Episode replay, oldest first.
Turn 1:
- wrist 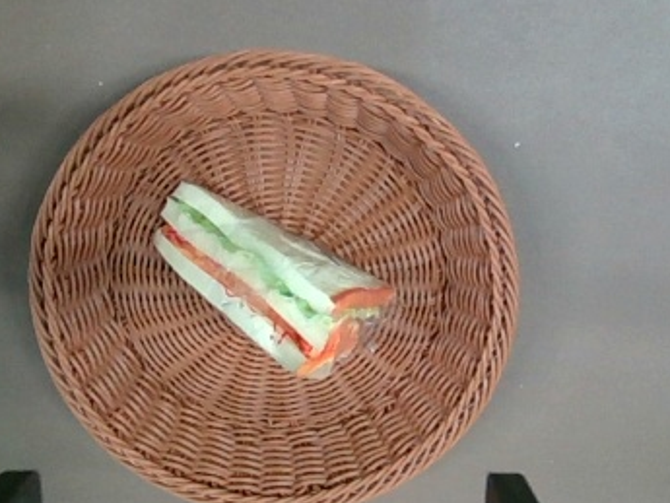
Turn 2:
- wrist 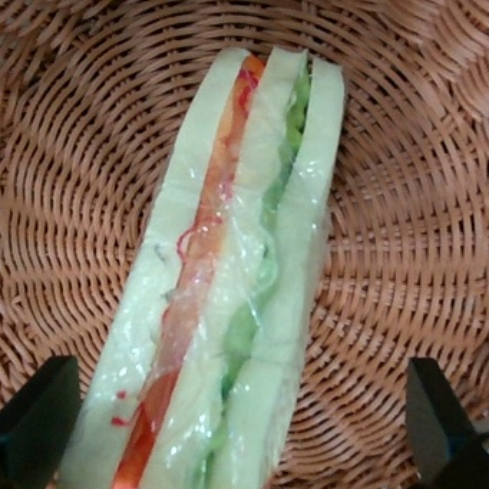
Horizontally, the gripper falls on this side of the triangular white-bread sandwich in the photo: right
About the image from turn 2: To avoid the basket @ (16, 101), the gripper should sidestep right.
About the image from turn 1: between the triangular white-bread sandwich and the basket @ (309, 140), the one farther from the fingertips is the basket.
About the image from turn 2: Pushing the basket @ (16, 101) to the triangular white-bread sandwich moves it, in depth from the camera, closer
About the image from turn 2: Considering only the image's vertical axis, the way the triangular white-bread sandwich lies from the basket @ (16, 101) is down.
